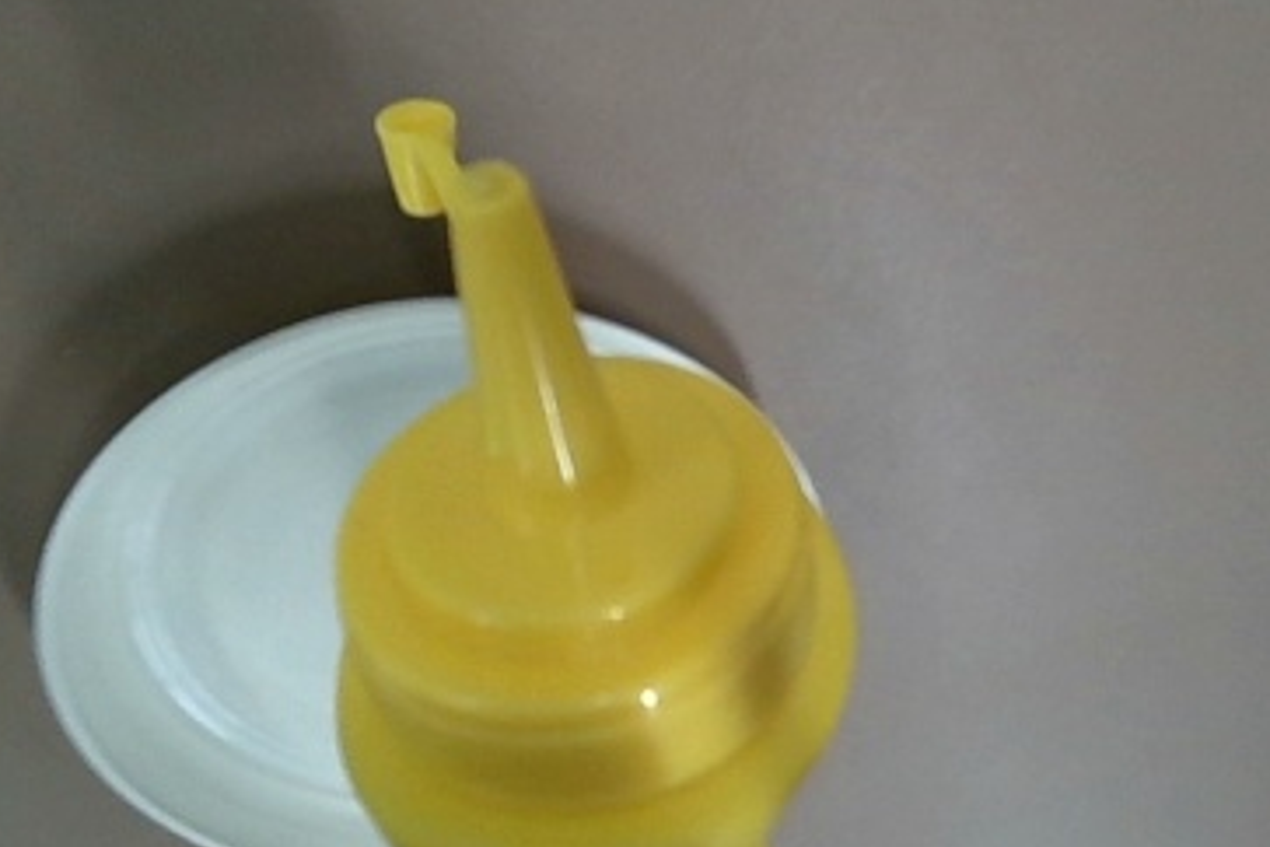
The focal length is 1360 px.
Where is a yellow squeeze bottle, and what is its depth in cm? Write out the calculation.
Pixel: (593, 568)
Edge pixels: (348, 649), (851, 649)
Apparent size = 851 - 348 = 503 px
Actual size ≈ 4.2 cm
Depth = focal length * actual size / apparent size = 1360 * 4.2 / 503 = 11.4 cm
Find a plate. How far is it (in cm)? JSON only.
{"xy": [187, 603], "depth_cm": 34.8}
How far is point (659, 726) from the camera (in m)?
0.105
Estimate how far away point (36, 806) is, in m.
0.387
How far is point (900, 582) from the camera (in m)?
0.407
